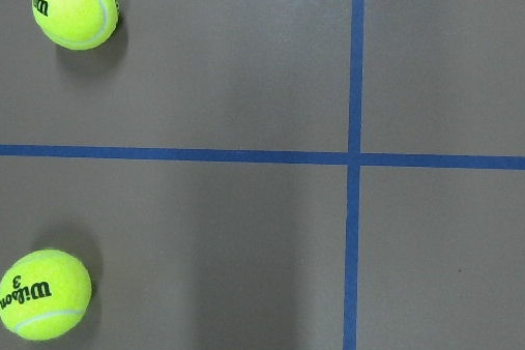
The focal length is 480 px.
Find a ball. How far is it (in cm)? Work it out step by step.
Location: (45, 291)
Edge pixels: (44, 250), (44, 340)
Size in the image = 340 - 250 = 90 px
Physical size ≈ 6.7 cm
Depth = focal length * physical size / size in the image = 480 * 6.7 / 90 = 35.7 cm
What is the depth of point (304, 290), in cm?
38.5
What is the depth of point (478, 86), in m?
0.381
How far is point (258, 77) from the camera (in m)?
0.407
